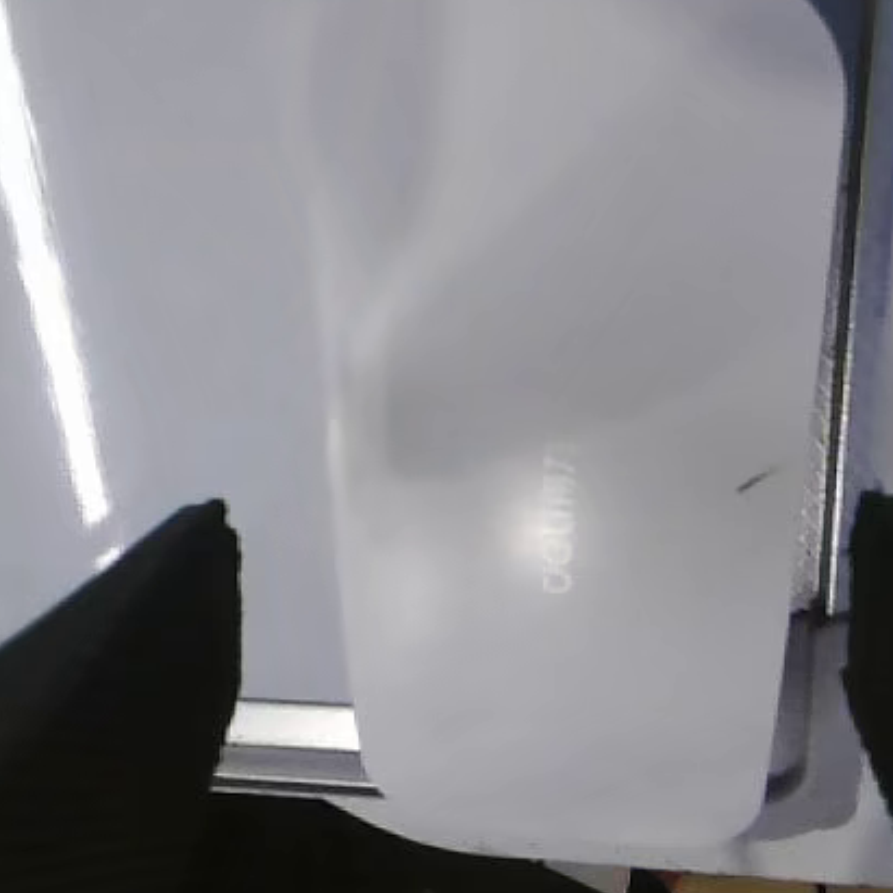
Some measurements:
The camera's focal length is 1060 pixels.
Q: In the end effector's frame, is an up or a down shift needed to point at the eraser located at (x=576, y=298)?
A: up
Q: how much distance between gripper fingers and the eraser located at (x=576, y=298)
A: 3.1 cm
